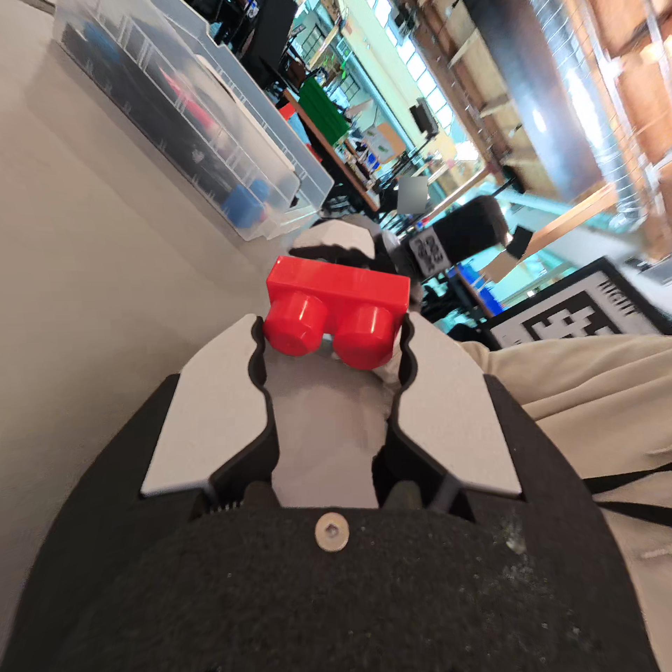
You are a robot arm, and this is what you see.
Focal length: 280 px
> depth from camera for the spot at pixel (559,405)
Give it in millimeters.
Roughly 369 millimeters from the viewpoint.
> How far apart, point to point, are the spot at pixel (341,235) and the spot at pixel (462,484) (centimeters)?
Around 16.9 centimeters.
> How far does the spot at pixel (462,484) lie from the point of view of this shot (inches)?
Around 2.4 inches.
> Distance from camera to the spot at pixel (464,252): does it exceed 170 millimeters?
Yep.
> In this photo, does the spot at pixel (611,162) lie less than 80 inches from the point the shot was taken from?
Nope.
